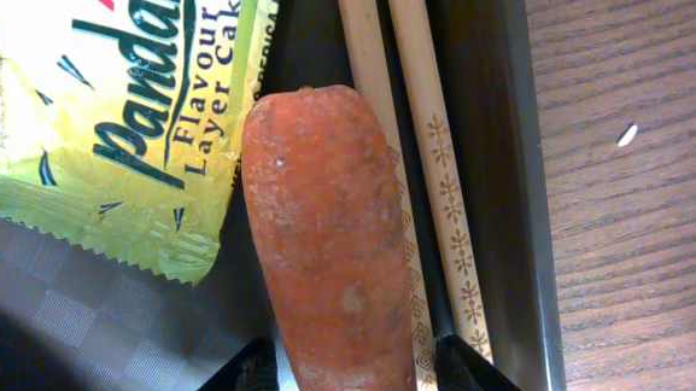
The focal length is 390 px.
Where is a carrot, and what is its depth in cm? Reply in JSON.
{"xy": [320, 179], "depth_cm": 6.2}
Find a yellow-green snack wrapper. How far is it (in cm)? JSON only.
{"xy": [127, 76], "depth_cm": 7.9}
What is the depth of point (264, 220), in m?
0.065
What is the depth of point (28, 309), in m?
0.093
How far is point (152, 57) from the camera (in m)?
0.078
